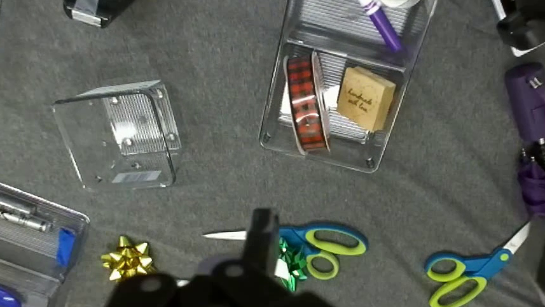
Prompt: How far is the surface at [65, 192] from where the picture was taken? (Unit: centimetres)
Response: ~60.7 centimetres

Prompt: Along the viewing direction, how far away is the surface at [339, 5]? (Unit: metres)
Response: ~0.472 metres

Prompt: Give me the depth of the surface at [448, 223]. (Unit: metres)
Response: ~0.560 metres

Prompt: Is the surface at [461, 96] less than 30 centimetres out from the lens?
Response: Nope

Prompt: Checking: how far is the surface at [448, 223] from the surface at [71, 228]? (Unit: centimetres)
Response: ~47.6 centimetres

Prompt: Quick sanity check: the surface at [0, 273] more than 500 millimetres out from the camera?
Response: Yep

